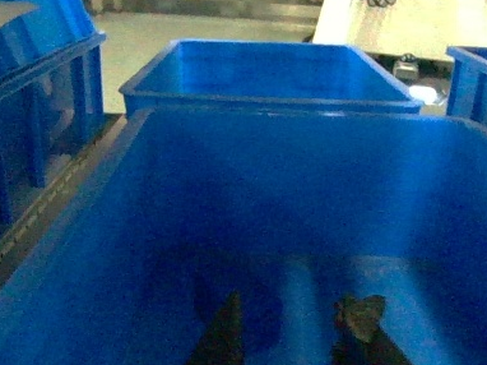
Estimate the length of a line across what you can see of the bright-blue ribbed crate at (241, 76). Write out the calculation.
Actual size ≈ 33.7 cm
Edge pixels: (133, 77), (391, 76)
Apparent size = √((391 - 133)² + (77 - 76)²) = 258 px
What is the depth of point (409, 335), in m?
0.456
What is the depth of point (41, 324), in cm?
23.3
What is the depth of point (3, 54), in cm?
58.1
